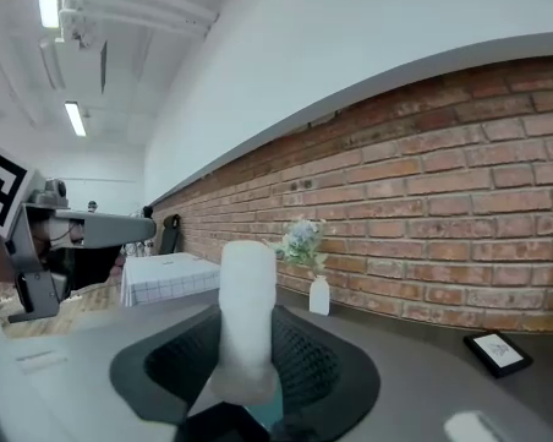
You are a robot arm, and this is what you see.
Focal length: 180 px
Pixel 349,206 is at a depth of 60.1 cm.
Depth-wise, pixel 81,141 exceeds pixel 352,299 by 184.9 cm.
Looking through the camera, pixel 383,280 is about 52.3 cm away.
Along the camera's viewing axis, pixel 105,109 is 203.2 cm out.
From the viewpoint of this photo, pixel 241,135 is 78.0 cm away.
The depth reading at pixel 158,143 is 225.2 cm.
